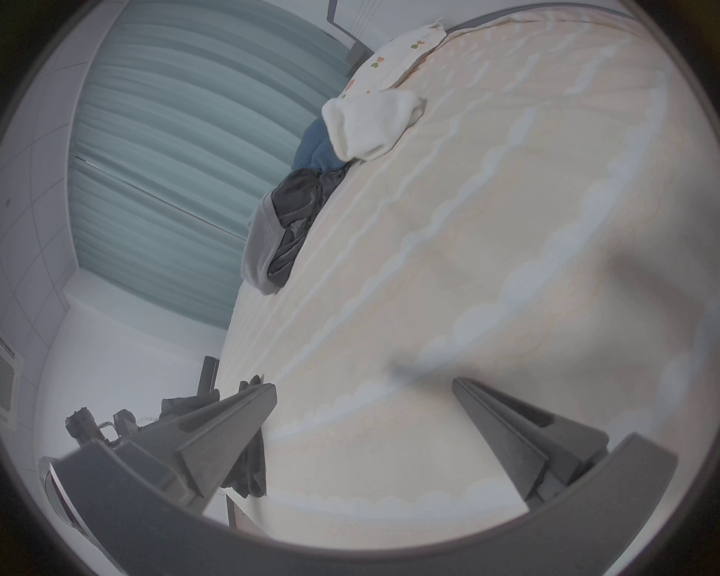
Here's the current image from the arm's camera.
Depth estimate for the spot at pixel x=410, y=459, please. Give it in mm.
82
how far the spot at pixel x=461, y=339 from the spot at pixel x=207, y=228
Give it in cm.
204.0
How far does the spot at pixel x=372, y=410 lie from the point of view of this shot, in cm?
11.6
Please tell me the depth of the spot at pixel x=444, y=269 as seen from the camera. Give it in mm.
114
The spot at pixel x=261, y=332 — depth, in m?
0.404
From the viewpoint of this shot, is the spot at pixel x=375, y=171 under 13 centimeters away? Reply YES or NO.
NO.
